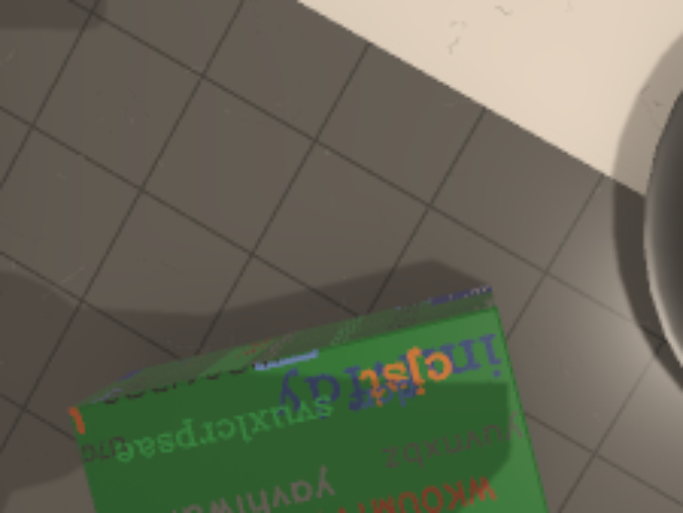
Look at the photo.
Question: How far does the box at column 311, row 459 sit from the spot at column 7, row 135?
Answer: 14.9 cm

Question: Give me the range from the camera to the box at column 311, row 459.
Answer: 20.6 cm

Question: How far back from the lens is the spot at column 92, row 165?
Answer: 25.3 cm

